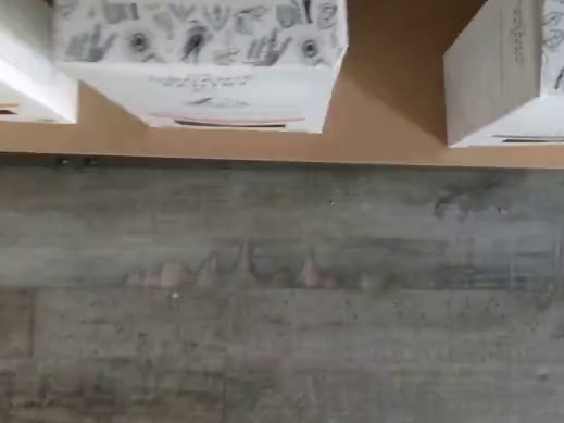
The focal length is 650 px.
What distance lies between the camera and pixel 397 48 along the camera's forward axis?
0.46m

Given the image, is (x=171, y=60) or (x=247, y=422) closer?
(x=171, y=60)

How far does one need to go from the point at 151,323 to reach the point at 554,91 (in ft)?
1.17

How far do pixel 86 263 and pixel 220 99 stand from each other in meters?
0.25

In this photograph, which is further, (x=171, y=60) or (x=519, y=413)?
(x=519, y=413)

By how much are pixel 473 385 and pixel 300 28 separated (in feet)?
1.15

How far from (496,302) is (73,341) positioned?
332mm

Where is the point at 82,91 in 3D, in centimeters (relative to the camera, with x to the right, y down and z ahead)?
(-13.8, -8.3, 45.7)

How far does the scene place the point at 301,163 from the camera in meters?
0.53

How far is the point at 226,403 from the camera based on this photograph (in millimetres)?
513

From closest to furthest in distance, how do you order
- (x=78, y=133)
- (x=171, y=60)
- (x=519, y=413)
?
1. (x=171, y=60)
2. (x=78, y=133)
3. (x=519, y=413)

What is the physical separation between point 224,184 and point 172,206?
0.147 feet

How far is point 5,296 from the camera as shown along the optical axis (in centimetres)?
52.2

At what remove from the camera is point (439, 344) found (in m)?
0.51

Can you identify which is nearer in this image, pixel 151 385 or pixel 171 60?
pixel 171 60

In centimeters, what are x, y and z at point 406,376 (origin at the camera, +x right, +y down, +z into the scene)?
(9.8, 12.9, 51.1)

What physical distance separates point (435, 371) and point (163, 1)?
14.21 inches

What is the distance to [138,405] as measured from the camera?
1.689 feet

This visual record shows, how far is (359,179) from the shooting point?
524mm

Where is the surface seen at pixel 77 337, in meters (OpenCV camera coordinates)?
(-0.159, 0.098, 0.519)

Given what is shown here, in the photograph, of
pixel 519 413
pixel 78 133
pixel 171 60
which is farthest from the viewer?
pixel 519 413

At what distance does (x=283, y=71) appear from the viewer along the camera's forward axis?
27.8cm

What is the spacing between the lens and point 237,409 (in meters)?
0.51
